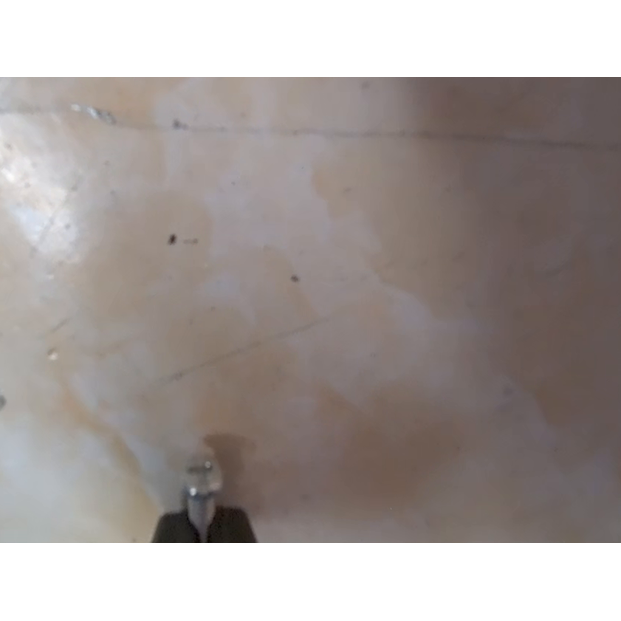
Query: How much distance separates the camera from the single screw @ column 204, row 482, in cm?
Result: Maybe 9.7 centimeters.
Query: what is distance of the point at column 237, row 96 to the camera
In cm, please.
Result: The depth is 6.8 centimeters.
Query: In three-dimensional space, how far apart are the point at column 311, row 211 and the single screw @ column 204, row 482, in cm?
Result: ~5.4 centimeters
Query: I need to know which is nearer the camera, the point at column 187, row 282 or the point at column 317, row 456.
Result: The point at column 187, row 282, it seems.
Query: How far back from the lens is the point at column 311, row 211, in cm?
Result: About 7.8 centimeters from the camera.
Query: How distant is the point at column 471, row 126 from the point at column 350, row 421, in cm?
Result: They're about 5.1 centimeters apart.
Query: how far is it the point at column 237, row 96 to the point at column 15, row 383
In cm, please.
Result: I'd say 6.0 centimeters.
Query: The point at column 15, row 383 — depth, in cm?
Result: Maybe 8.1 centimeters.
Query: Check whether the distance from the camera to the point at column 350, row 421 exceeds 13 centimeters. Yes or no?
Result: No.
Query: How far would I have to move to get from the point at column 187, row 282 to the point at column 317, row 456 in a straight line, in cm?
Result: That's roughly 4.3 centimeters.
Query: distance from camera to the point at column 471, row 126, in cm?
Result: Approximately 7.8 centimeters.
